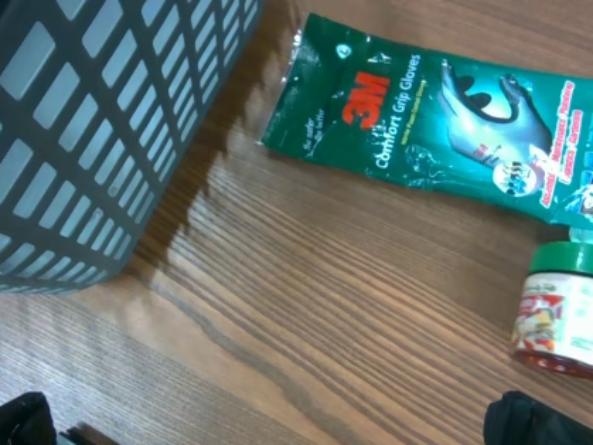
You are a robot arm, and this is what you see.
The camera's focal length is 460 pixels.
Query: If the green packet at pixel (520,139) were slid right in the camera's view with the gripper held still, would the two get closer?
A) no
B) yes
Result: A) no
Query: Before grasping, the arm should get the grey slatted basket at pixel (10,204) into the image centre. Should the camera yaw left or right?
A) right
B) left
Result: B) left
Query: Relative to the gripper in the camera image, which side does the green packet at pixel (520,139) leave unoccupied, left or right?
A) left
B) right
Result: A) left
